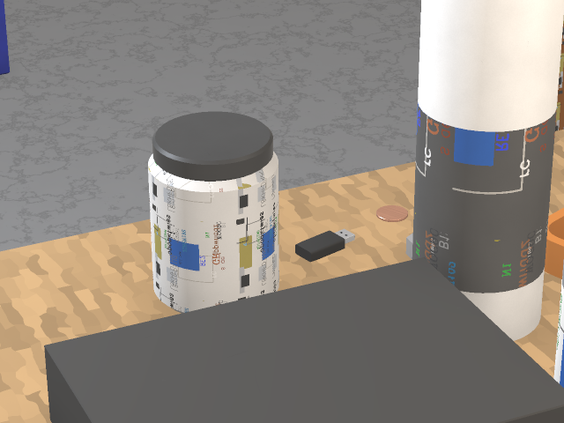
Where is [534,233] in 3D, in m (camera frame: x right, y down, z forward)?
(0.162, 0.014, 1.116)

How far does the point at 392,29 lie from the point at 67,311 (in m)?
2.662

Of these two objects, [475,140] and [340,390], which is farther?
[475,140]

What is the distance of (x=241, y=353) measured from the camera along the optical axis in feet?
3.380

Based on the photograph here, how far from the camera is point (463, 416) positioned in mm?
972

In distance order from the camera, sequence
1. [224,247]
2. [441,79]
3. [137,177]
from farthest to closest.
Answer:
[137,177], [224,247], [441,79]

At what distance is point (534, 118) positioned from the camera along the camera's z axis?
1.072m

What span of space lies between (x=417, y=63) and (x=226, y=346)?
2.620 m

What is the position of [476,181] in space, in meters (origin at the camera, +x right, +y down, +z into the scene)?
(0.121, -0.019, 1.085)

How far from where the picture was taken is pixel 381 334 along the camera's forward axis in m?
1.049

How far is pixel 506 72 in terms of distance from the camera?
3.444 feet

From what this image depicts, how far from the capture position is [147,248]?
1.259 meters

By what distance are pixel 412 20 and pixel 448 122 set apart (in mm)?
2773

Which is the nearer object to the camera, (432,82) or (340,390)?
(340,390)

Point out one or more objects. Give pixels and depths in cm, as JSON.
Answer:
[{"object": "coin", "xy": [392, 213], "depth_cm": 130.0}, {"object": "jar", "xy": [213, 210], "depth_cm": 112.5}]

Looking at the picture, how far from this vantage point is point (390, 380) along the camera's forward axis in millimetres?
1005

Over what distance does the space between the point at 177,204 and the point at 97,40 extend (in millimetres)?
2642

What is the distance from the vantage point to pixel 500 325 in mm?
1135
